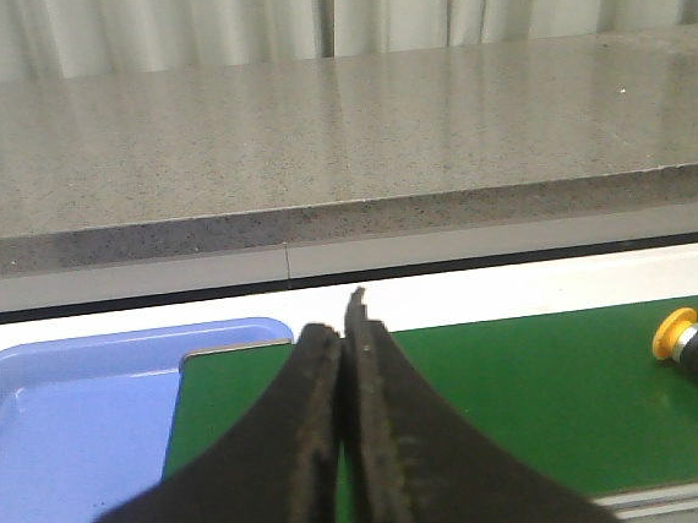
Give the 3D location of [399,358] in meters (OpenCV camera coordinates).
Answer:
(0.008, 0.016, 0.101)

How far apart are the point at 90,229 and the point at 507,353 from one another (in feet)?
1.266

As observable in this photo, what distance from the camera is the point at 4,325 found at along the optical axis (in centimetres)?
59.4

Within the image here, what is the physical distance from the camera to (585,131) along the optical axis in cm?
68.0

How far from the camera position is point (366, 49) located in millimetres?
1128

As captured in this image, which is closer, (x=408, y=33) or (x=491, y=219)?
(x=491, y=219)

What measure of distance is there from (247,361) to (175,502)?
0.368 metres

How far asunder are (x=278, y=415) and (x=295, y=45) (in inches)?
43.37

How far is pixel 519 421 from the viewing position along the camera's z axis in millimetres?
366

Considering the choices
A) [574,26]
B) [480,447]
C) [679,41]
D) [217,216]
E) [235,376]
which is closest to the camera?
[480,447]

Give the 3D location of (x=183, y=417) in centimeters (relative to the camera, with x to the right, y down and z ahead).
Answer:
(-10.6, 9.9, 39.1)

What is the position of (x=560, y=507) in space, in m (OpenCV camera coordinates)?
(0.021, 0.025, 0.063)

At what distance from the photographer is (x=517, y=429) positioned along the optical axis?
0.362 meters

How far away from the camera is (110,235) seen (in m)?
0.562

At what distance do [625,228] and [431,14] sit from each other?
0.636 meters

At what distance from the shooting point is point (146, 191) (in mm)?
622

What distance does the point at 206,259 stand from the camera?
0.594m

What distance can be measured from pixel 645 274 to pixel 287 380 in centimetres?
58.8

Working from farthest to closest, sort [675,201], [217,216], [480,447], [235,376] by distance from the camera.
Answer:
1. [675,201]
2. [217,216]
3. [235,376]
4. [480,447]

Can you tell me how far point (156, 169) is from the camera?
675 millimetres

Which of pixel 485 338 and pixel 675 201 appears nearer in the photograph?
pixel 485 338

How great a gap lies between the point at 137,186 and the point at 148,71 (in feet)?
1.835

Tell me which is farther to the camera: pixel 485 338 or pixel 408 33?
pixel 408 33
